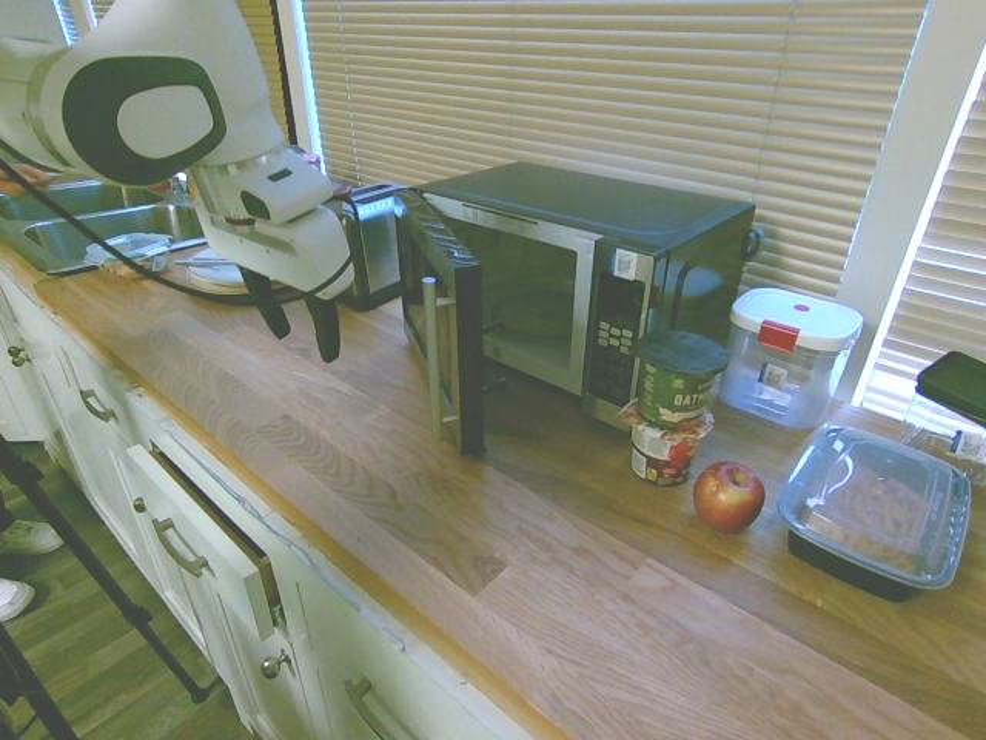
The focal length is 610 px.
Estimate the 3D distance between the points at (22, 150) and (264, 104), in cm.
18.3
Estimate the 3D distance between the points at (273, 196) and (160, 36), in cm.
12.9
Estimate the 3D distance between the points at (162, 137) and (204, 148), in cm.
3.3
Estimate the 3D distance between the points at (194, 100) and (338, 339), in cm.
26.3
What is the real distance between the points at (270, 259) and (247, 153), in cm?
10.5
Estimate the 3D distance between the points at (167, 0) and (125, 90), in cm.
8.3
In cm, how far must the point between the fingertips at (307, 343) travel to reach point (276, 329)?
4.2
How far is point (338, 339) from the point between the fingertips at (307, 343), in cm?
5.3
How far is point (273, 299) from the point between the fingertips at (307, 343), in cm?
5.9
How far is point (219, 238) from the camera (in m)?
0.621
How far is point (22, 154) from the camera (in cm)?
47.4
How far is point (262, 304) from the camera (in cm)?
66.2
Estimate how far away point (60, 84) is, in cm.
40.1
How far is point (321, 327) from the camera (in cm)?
60.9
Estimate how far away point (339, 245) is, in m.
0.542
